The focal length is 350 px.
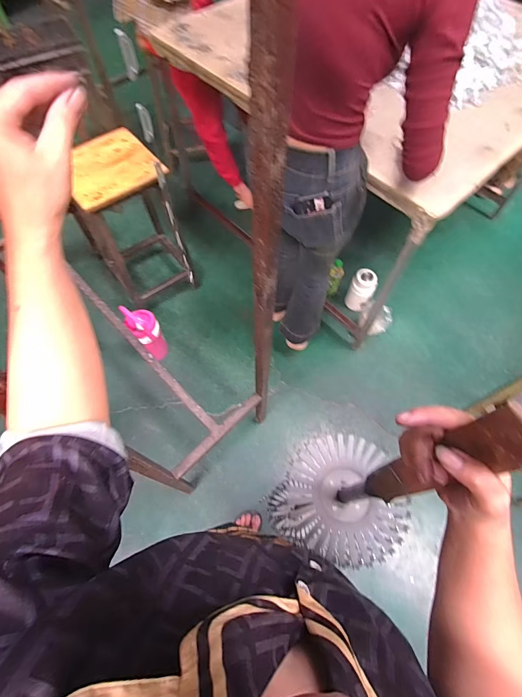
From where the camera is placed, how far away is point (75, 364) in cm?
32.6

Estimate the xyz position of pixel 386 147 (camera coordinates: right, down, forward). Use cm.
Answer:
(35.6, -57.0, 99.0)

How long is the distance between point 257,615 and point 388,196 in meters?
0.943

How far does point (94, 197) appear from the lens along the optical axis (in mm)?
1102

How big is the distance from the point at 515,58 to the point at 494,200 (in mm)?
769

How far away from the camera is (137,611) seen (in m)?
0.229

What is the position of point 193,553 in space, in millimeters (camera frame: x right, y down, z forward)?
(-62, 189, 323)

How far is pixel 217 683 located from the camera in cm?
19.0

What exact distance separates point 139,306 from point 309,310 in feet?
2.714

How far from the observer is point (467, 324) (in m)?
1.648

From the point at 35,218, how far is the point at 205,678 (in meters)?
0.323

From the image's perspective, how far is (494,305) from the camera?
5.760 feet

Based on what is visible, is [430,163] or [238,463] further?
[238,463]

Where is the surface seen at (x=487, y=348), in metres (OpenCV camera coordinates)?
(1.005, -0.001, 1.553)

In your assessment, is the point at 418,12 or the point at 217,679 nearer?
the point at 217,679

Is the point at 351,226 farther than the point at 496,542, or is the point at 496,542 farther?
the point at 351,226

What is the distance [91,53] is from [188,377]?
5.499 ft

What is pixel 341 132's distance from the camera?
660mm

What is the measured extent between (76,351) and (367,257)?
66.40 inches

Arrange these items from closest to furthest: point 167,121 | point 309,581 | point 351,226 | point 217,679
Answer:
point 217,679 → point 309,581 → point 351,226 → point 167,121

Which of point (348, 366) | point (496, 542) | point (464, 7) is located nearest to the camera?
point (496, 542)

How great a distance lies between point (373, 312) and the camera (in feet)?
4.382

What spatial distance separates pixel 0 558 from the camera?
199mm
